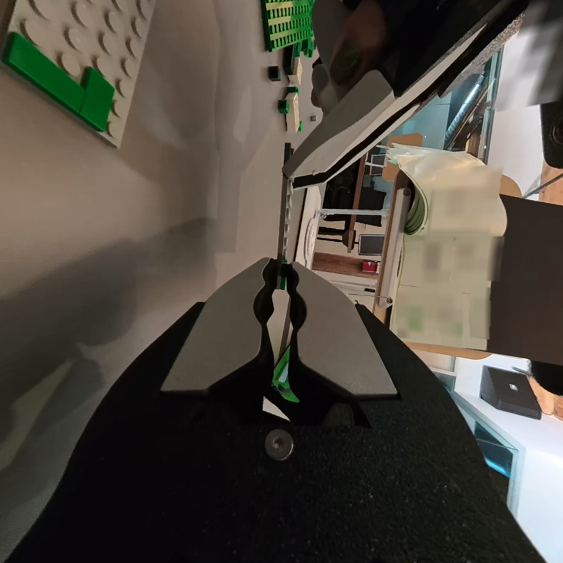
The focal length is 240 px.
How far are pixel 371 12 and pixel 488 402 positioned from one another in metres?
4.195

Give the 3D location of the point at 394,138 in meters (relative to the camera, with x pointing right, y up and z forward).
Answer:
(0.846, 1.065, 1.763)

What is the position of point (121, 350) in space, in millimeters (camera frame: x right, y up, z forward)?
(-72, -31, 106)

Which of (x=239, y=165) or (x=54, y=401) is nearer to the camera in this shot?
(x=54, y=401)

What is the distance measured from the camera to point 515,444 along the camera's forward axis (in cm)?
214.7

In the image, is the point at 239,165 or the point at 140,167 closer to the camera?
the point at 140,167

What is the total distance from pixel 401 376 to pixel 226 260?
0.483 feet

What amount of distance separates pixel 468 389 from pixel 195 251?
4.321 m

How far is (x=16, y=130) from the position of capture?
0.211 feet

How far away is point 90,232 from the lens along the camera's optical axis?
0.282 feet

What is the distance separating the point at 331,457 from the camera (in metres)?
0.047

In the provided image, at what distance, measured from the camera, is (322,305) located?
0.309 feet

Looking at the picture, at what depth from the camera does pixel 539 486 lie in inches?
78.17

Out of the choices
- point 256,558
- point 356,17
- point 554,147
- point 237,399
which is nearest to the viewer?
point 256,558

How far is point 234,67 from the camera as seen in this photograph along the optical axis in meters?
0.154

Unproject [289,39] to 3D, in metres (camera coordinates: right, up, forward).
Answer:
(0.007, 0.214, 0.209)

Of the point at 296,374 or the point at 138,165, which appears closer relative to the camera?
the point at 296,374

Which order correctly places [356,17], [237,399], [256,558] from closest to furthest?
[256,558] → [237,399] → [356,17]

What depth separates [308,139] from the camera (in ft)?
0.362

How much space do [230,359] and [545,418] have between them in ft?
14.391

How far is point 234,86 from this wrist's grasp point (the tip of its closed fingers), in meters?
0.126

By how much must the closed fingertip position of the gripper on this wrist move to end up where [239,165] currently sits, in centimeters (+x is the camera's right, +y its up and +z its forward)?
(-3.2, 7.9, 3.6)

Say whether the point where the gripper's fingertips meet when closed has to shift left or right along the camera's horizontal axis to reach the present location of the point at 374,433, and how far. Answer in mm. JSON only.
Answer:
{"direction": "right", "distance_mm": 20}

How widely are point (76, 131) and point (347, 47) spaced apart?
0.356ft

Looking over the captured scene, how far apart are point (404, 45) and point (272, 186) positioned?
0.566 feet

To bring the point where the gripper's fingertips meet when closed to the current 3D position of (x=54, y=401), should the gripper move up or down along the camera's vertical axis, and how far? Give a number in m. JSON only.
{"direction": "down", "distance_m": 0.052}

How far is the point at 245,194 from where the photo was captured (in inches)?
7.72
